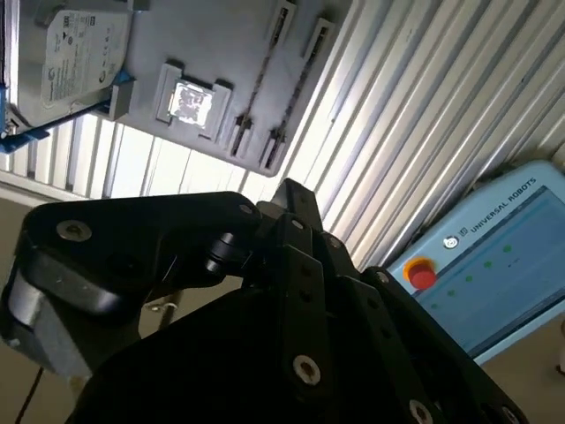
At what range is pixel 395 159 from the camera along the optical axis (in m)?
0.377

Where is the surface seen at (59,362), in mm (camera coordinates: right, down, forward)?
(-43, 29, 67)

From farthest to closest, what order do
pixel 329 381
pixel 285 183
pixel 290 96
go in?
1. pixel 290 96
2. pixel 285 183
3. pixel 329 381

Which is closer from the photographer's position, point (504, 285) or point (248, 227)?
point (248, 227)

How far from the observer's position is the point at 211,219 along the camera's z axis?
0.099m

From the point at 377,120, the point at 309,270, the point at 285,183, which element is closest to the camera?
the point at 309,270

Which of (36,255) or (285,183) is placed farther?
(285,183)

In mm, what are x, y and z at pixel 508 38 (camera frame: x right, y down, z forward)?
(210, -161, 321)

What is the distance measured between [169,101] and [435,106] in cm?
26.1

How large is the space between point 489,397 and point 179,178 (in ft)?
1.155

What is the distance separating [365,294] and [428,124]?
318 millimetres

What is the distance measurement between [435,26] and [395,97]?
6.9cm

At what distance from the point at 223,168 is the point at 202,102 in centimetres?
7.7

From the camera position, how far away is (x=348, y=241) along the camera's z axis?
42.7 cm

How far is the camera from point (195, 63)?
12.52 inches

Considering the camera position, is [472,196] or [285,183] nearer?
[285,183]

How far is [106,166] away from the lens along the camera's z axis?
37.4cm

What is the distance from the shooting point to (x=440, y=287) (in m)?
0.429

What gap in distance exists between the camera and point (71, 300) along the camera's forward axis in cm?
6.7

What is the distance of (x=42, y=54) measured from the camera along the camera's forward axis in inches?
7.93

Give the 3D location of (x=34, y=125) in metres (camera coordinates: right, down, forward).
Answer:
(-0.157, -0.054, 0.219)

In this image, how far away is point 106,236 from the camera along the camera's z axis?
76 mm
